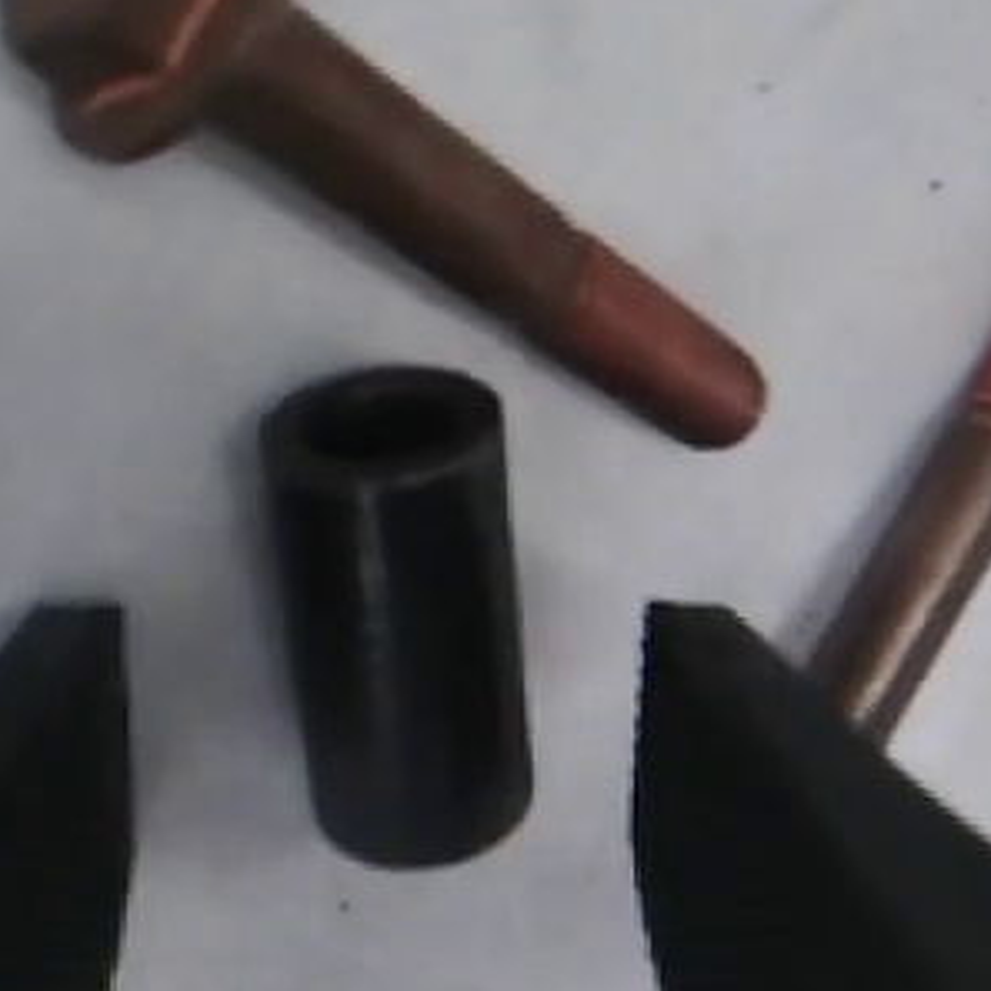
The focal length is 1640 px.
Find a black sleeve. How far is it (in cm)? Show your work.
Location: (398, 615)
Endpoints: (376, 369), (417, 865)
Apparent size = √((417 − 376)² + (865 − 369)²) = 498 px
Physical size ≈ 3.6 cm
Depth = focal length × physical size / apparent size = 1640 × 3.6 / 498 = 11.9 cm
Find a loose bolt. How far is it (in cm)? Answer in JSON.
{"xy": [365, 145], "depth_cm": 10.4}
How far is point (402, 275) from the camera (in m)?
0.12
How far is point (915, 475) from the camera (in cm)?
15.5
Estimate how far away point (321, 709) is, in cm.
11.6
